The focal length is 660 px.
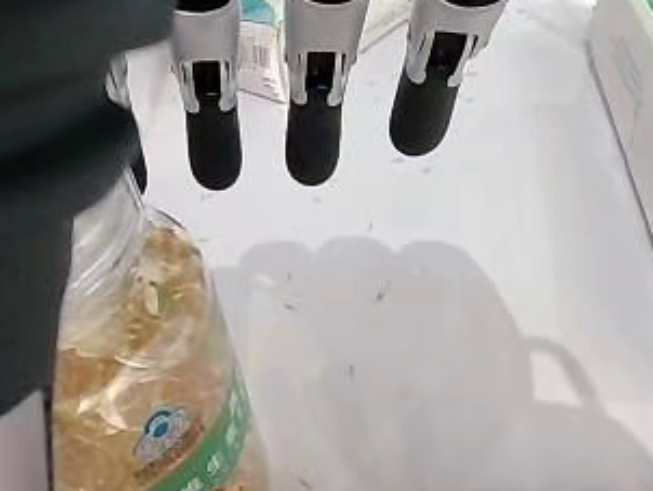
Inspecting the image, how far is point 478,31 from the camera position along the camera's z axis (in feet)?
0.424

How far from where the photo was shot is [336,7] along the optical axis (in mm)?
130

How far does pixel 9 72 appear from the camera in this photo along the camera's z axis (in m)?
0.051

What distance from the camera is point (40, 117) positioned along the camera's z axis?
2.17 inches
